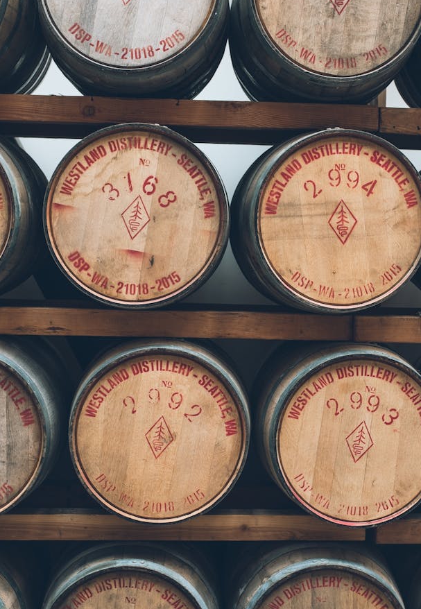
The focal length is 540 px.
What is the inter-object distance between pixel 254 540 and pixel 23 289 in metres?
1.84

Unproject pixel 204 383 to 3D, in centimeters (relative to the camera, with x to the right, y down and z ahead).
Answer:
(-2, 30, 207)

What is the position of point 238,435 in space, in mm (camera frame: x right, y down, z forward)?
(111, 508, 2082)

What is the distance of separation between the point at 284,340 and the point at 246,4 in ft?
4.51

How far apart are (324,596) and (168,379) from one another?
1063mm

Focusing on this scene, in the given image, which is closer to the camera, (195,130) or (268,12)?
(268,12)

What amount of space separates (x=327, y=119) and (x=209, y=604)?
2.03 m

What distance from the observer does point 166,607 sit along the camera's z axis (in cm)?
210

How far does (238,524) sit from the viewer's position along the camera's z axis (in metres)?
2.24

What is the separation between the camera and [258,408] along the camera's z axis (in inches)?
93.7

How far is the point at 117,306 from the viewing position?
205 centimetres

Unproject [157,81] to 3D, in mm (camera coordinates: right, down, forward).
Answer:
(-201, -857, 2094)

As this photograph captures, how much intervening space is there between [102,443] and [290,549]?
3.00ft

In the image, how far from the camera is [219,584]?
2402 mm

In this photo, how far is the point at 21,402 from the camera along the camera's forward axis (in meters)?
2.08

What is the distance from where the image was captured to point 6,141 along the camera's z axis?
91.7 inches

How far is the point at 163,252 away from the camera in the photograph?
2033mm

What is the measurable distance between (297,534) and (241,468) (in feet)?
1.42

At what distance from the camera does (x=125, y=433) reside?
81.3 inches
